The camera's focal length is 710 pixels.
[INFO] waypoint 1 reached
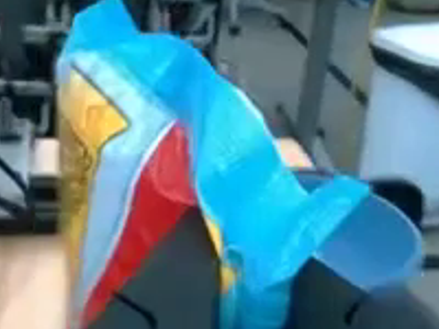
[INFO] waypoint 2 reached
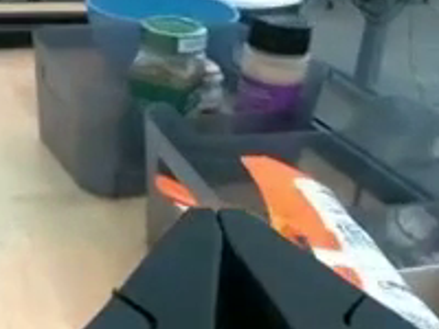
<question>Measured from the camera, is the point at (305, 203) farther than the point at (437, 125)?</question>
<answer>no</answer>
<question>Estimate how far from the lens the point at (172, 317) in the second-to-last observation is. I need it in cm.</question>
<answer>7.1 centimeters</answer>
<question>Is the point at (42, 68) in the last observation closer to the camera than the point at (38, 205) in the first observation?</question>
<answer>yes</answer>
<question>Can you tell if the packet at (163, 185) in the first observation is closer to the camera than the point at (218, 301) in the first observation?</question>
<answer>no</answer>
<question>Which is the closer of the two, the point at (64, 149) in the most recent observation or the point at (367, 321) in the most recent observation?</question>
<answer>the point at (367, 321) in the most recent observation</answer>
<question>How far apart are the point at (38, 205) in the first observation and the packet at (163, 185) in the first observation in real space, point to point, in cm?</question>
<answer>53.5 centimeters</answer>
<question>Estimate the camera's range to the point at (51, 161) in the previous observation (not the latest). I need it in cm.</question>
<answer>70.7 centimeters</answer>
